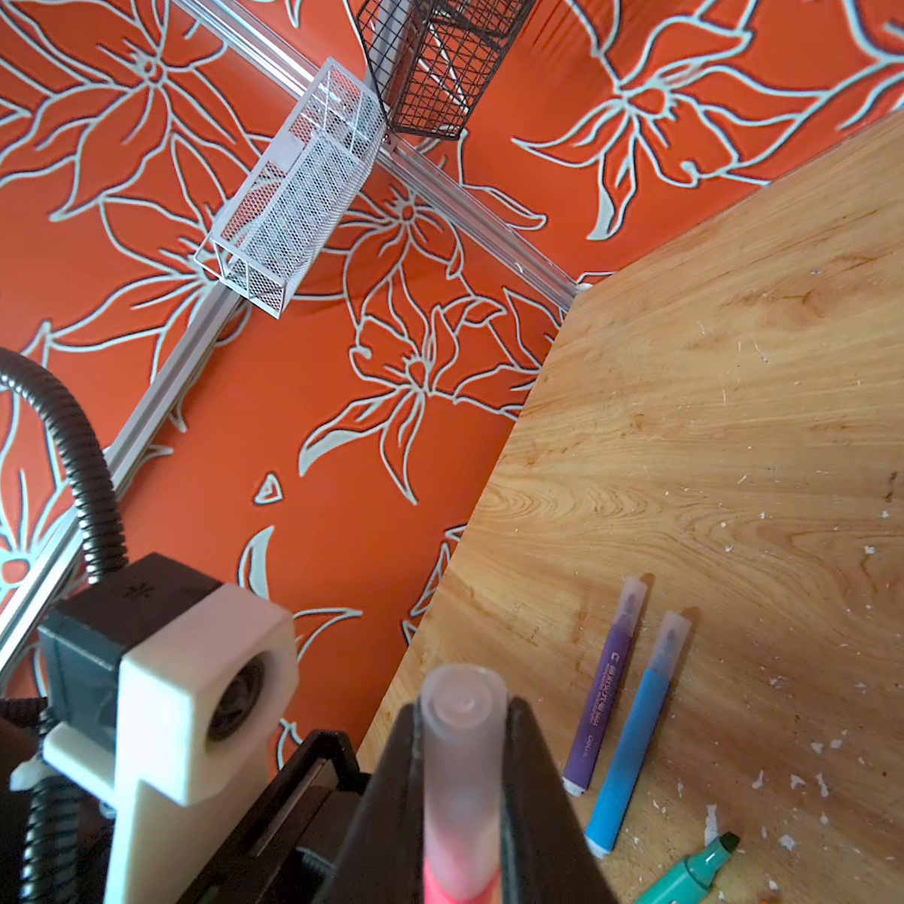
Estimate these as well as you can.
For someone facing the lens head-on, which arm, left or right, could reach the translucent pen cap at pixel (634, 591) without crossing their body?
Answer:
left
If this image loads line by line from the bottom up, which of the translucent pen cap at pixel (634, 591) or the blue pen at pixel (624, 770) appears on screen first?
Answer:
the blue pen
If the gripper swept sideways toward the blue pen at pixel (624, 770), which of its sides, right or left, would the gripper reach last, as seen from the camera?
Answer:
right
